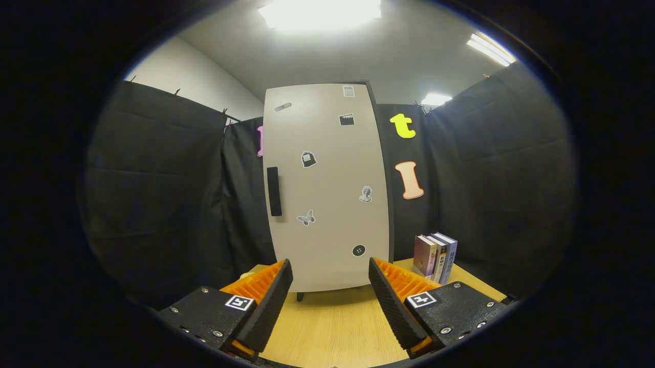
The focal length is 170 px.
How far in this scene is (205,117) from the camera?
97.5 cm

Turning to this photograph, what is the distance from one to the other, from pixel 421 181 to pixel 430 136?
17.57 inches

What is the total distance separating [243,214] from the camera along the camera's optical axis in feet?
3.629

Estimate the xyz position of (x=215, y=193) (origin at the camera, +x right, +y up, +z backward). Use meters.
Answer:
(-0.877, -0.028, -1.048)

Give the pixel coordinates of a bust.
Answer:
(365, 194)

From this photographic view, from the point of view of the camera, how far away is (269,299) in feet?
0.261

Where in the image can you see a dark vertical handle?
(274,191)

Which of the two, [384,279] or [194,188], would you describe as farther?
[194,188]

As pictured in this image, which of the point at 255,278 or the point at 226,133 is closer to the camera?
the point at 255,278

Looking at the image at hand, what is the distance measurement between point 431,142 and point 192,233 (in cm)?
190.7

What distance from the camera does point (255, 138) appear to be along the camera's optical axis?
117.9 cm

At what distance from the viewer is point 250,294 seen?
8.0 centimetres

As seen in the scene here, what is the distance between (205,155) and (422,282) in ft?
4.704

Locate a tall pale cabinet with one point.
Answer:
(327,189)

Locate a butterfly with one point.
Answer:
(306,218)

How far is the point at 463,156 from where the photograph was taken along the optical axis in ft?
2.719

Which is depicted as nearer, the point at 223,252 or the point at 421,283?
the point at 421,283

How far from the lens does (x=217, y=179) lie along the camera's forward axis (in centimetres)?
109.9

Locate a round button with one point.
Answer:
(358, 250)

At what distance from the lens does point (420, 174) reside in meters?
1.111

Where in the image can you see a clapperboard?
[346,119]

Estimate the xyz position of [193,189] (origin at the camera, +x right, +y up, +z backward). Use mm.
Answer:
(-950, 7, -863)

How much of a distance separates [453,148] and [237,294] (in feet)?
4.304
